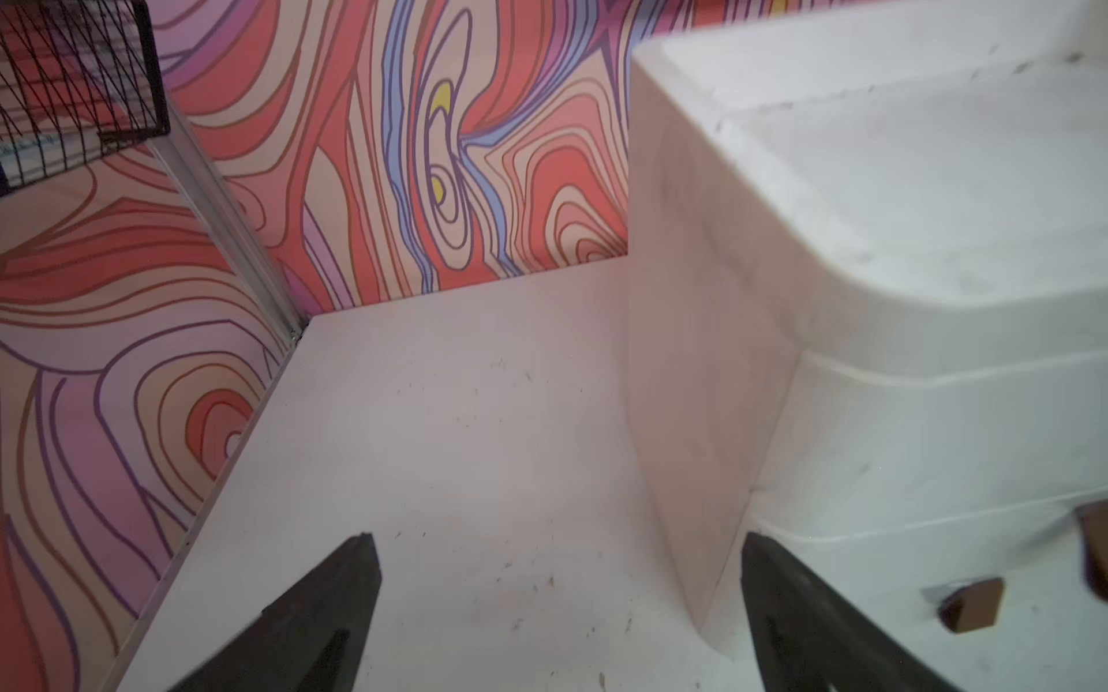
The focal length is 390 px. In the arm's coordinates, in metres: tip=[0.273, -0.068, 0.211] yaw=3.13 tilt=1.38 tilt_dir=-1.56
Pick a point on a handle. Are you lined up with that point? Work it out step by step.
Handle: pixel (972, 603)
Spot straight below the gripper: below the image
Error right in the image ≈ 0.202 m
Error up in the image ≈ 0.035 m
Image right, in the arm's axes = (cos(yaw), sin(yaw)) = (cos(3.13), sin(3.13)) = (-1.000, 0.012)
Image up, in the arm's axes = (-sin(yaw), cos(yaw)) = (-0.012, -1.000)
Move = error right × image right + error up × image up = 0.202 × (-1.000, 0.012) + 0.035 × (-0.012, -1.000) = (-0.202, -0.033) m
Goal = tip + move = (0.273, -0.068) + (-0.202, -0.033) = (0.071, -0.101) m
Distance to move = √((-0.202)² + (-0.033)²) = 0.205 m
Lined up (within 0.02 m)? 0.205 ≥ 0.02, so no
